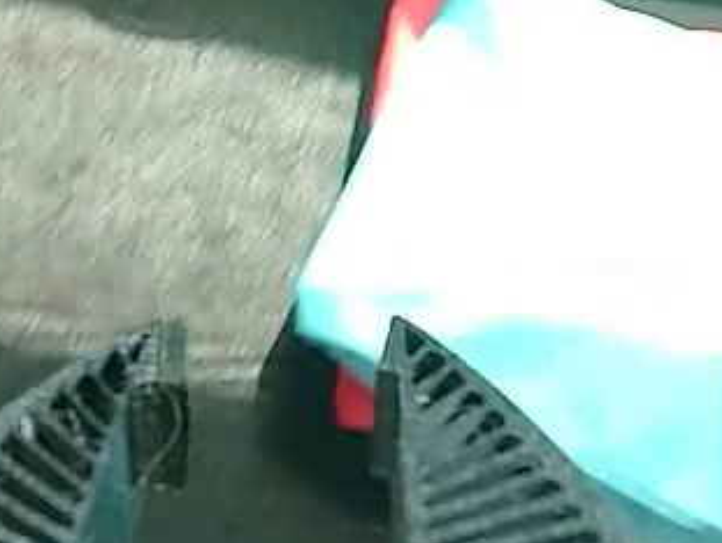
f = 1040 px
Query: Find the depth of the folded teal shirt at column 644, row 274. Use centimeters.
Result: Approx. 31.7 centimetres.
Query: Find the depth of the red shirt at column 412, row 29. Use centimeters.
Result: Approx. 33.4 centimetres.
Query: Find the depth of the spot at column 644, row 363. Use centimeters.
Result: Approx. 31.0 centimetres.
Query: Find the depth of the spot at column 576, row 416. Use centimeters.
Result: Approx. 30.3 centimetres.
Query: Find the depth of the spot at column 328, row 279. Use centimeters.
Result: Approx. 29.9 centimetres.
Query: Find the depth of the spot at column 500, row 534. Use centimeters.
Result: Approx. 10.3 centimetres.
